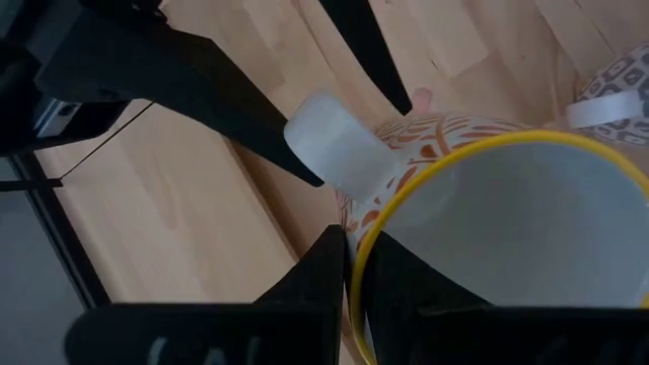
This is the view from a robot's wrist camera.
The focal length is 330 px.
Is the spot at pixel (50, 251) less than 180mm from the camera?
No
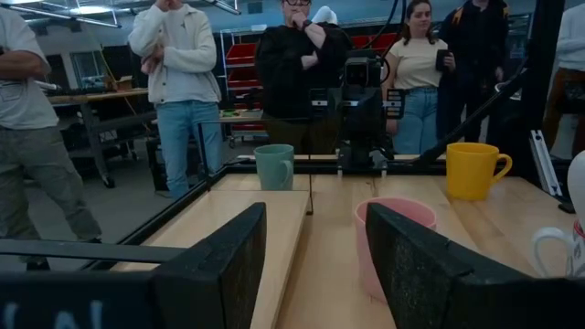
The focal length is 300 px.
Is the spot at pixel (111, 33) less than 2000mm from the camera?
No
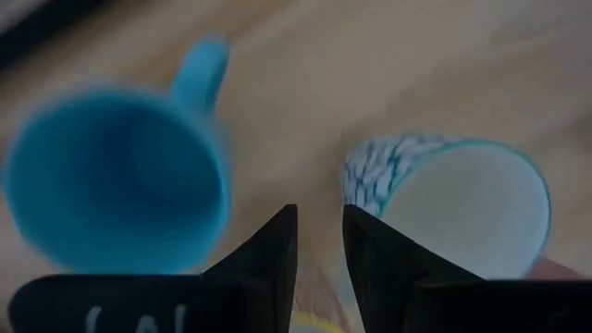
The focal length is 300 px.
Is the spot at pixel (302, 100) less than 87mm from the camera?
No
